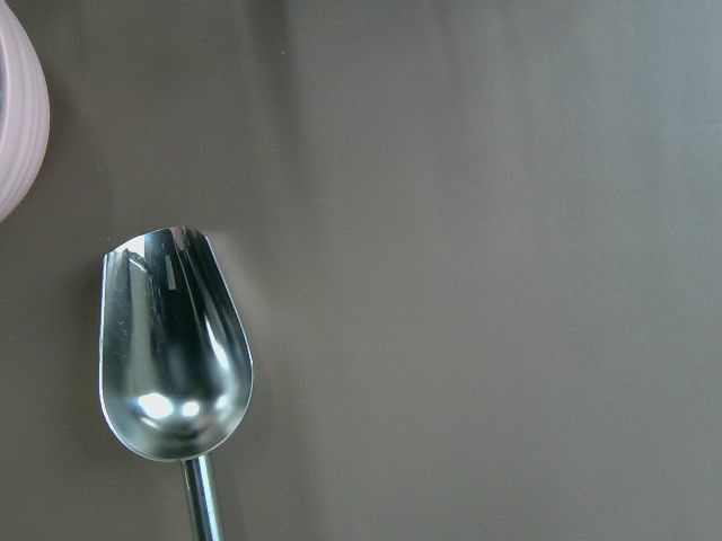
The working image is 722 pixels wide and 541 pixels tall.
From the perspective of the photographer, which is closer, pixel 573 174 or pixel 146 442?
pixel 146 442

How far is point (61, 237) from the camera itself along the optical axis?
356 millimetres

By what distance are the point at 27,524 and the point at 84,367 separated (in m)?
0.122

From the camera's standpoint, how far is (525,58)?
345 mm

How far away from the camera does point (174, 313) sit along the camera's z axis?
13.25 inches

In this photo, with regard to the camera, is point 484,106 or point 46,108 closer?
point 46,108

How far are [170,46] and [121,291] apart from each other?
16.5 cm

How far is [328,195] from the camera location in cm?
35.2

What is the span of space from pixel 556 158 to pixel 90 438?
37.4 centimetres

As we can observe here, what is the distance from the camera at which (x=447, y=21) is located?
0.344 m

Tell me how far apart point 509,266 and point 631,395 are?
0.123 meters

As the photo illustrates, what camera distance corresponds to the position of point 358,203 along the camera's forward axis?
35.3 centimetres

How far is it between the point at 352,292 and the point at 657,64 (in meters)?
0.253

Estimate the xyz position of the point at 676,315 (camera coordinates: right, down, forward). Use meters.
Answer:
(0.214, 0.031, 0.355)

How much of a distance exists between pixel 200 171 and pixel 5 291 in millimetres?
159

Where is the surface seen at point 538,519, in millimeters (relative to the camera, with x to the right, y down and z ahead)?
(123, 175, 365)

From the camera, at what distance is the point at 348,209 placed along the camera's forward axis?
0.353 meters

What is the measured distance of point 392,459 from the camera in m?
0.363

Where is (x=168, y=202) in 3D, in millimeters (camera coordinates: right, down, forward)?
(-131, -45, 354)

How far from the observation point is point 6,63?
0.253m

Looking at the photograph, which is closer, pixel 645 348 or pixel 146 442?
pixel 146 442
